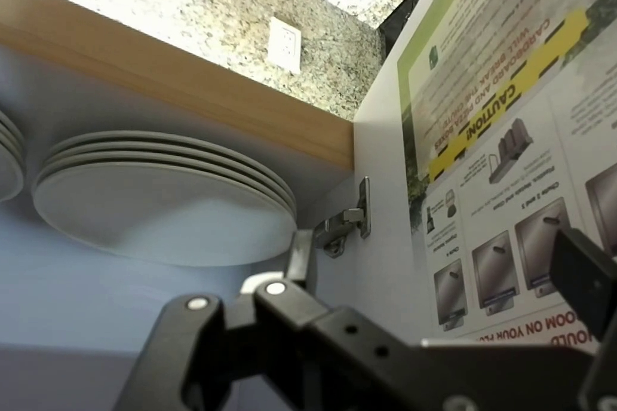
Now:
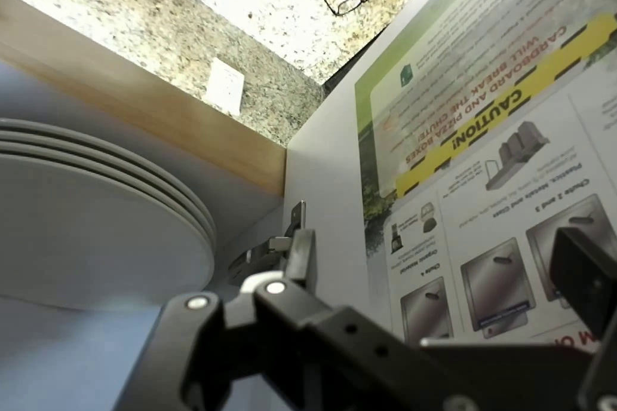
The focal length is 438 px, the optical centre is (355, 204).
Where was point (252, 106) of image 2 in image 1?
[311, 61]
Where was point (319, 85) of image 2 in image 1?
[374, 29]
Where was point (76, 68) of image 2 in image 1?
[172, 79]
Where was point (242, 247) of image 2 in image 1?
[321, 215]
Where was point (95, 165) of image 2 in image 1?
[198, 163]
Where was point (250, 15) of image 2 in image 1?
out of view
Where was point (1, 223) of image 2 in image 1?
[129, 210]
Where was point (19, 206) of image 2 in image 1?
[142, 197]
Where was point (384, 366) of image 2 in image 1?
on the gripper
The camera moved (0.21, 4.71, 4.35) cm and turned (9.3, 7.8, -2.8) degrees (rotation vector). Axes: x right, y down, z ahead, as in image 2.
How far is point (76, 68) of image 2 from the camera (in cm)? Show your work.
Same point in image 1: (172, 79)
Lens distortion: small
Without the rotation = (172, 79) rotated by (-9.3, -7.8, 2.8) degrees = (110, 137)
Shift in y = 137 − 68 = 69 px
Pixels from centre = 137 − 204 = -67 px
Depth = (focal length × move down − pixels from centre × move ahead) / shift = (438 × 4.71 − (-67) × 4.35) / 69 = (2062.98 − (-291.45)) / 69 = 2354.43 / 69 = 34.1 cm
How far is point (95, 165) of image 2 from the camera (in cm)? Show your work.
Same point in image 1: (198, 163)
Lens distortion: small
Without the rotation = (198, 163) rotated by (-9.3, -7.8, 2.8) degrees = (128, 224)
Shift in y = 224 − 165 = 59 px
Pixels from centre = 224 − 204 = 20 px
Depth = (focal length × move down − pixels from centre × move ahead) / shift = (438 × 4.71 − 20 × 4.35) / 59 = (2062.98 − 87) / 59 = 1975.98 / 59 = 33.5 cm
